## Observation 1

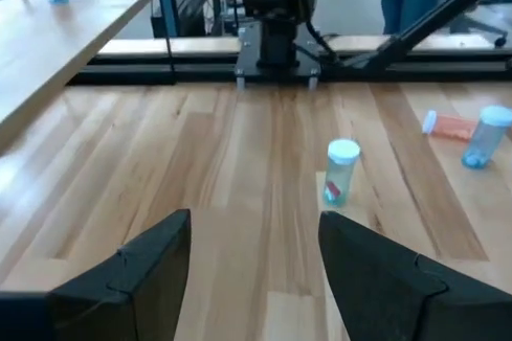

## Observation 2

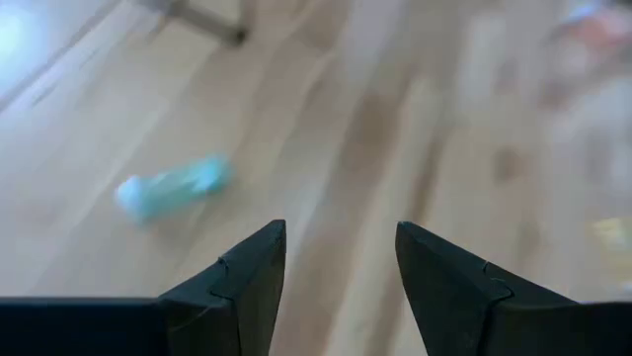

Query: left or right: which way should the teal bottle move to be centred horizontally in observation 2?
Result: Right.
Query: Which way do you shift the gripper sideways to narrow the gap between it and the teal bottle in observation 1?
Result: Right.
